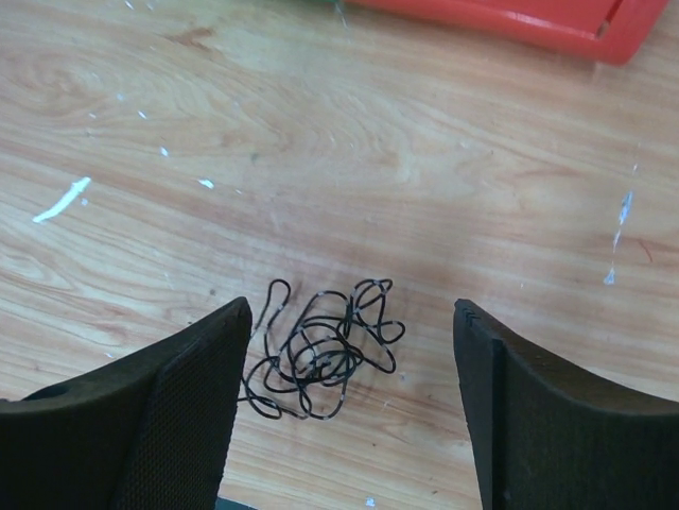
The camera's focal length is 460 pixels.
**Question:** Tell me the distance from the viewpoint to point (x=112, y=236).
a. 22.3 cm
b. 47.0 cm
**Answer:** a. 22.3 cm

**Question:** Could you tell me how far apart point (x=112, y=236) and point (x=464, y=115) really are?
a. 9.6 cm
b. 17.4 cm
c. 2.9 cm
d. 5.3 cm
**Answer:** b. 17.4 cm

**Question:** Point (x=156, y=381) and point (x=296, y=194): which of them is farther from the lens?
a. point (x=296, y=194)
b. point (x=156, y=381)
**Answer:** a. point (x=296, y=194)

**Question:** I'd like the distance from the camera to point (x=138, y=307).
a. 47.5 cm
b. 102.3 cm
c. 22.1 cm
**Answer:** c. 22.1 cm

**Question:** distance point (x=156, y=381) and point (x=138, y=307)
a. 6.6 cm
b. 14.9 cm
c. 10.0 cm
**Answer:** b. 14.9 cm

**Question:** At what distance from the camera does point (x=442, y=317) appear?
a. 31.2 cm
b. 20.3 cm
**Answer:** b. 20.3 cm

